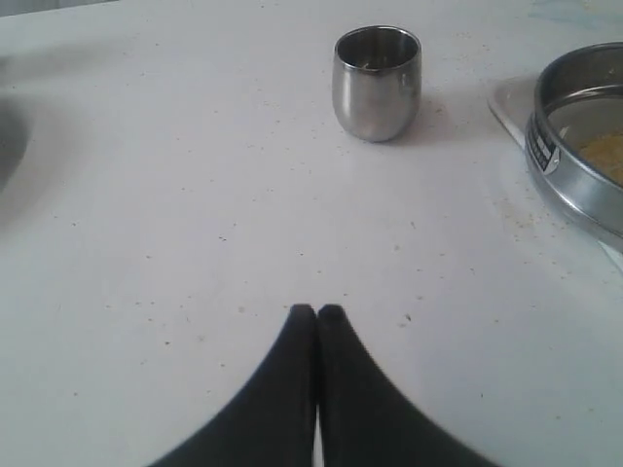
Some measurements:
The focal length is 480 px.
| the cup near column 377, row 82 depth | 0.382 m |
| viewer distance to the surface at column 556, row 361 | 0.285 m |
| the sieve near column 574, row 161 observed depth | 0.306 m |
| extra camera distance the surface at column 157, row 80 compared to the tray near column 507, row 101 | 0.094 m |
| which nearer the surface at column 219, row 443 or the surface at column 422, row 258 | the surface at column 219, row 443 |
